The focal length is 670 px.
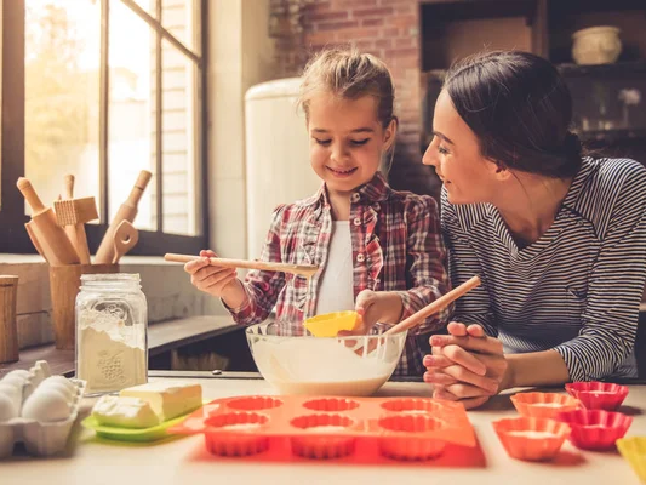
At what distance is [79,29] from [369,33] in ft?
6.40

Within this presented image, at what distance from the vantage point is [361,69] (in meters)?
1.48

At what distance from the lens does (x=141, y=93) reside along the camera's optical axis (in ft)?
9.33

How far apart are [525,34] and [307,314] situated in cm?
287

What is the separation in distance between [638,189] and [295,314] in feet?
2.48

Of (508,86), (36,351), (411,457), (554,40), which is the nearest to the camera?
(411,457)

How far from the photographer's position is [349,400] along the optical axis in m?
0.82

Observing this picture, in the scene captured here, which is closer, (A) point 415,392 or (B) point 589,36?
(A) point 415,392

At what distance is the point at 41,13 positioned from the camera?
6.67ft

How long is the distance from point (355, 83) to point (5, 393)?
3.19 feet

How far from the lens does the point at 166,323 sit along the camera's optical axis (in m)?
2.29

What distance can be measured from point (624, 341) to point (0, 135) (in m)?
1.57

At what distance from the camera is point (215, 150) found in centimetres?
351

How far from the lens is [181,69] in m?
3.29

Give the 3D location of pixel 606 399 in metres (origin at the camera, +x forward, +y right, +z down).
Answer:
(0.84, 0.36, 0.20)

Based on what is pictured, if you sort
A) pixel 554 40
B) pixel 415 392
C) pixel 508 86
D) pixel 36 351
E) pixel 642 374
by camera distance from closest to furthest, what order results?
1. pixel 415 392
2. pixel 508 86
3. pixel 36 351
4. pixel 642 374
5. pixel 554 40

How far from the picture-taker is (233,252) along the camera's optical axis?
348cm

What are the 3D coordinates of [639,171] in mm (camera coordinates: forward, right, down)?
(1330, 629, -141)

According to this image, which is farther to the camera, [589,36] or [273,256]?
[589,36]

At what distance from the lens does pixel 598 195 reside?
4.28ft

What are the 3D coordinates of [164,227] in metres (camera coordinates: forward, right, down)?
(3.12, -0.74, -0.07)

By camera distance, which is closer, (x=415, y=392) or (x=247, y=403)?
(x=247, y=403)

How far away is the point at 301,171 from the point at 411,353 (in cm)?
170
